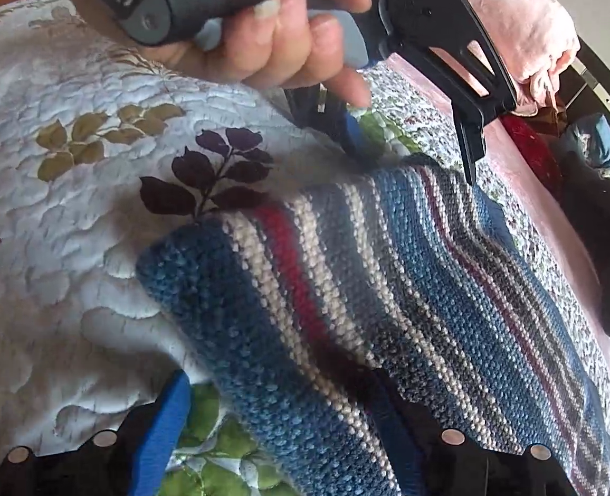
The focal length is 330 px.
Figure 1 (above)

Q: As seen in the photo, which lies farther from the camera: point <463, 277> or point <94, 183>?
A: point <463, 277>
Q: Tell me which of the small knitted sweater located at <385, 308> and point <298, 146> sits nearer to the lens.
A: the small knitted sweater located at <385, 308>
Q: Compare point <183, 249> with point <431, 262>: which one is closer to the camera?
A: point <183, 249>
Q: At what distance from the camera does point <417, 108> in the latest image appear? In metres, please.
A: 0.38 m
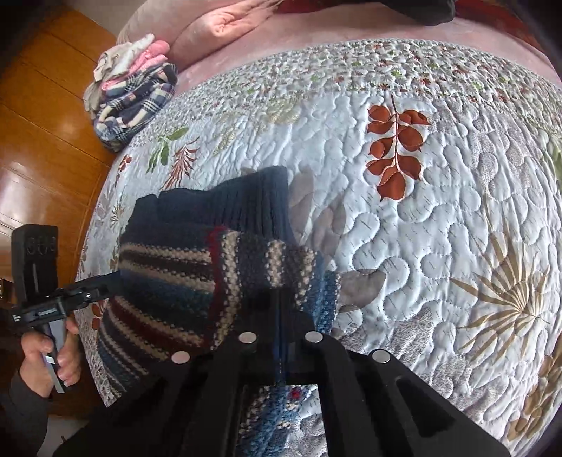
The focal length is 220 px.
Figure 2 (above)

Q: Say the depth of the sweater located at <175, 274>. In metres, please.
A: 0.14 m
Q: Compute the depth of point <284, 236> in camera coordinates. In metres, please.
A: 0.15 m
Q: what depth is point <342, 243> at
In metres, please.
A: 0.15 m
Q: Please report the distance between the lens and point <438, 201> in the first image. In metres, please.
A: 0.20 m
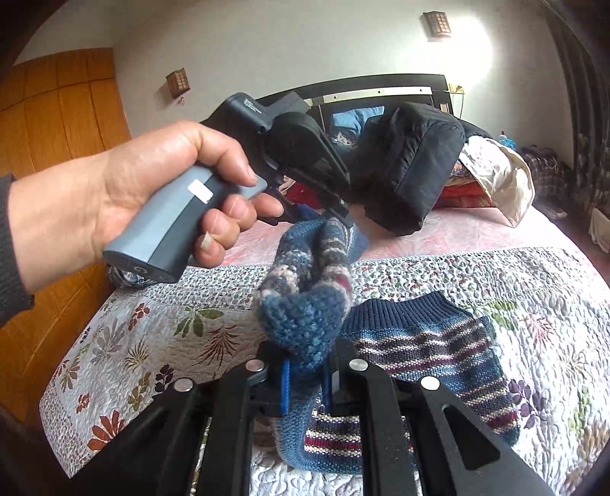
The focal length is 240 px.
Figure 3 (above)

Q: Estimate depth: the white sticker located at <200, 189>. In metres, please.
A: 0.12 m
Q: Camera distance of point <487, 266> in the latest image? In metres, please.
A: 0.39 m
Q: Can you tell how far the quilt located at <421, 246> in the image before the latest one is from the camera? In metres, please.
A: 0.12 m
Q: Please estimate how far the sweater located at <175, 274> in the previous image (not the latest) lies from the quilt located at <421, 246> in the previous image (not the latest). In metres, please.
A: 0.17 m
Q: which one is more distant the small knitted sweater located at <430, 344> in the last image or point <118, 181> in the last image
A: the small knitted sweater located at <430, 344> in the last image
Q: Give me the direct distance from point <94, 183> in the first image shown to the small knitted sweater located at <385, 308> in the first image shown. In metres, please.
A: 0.16 m
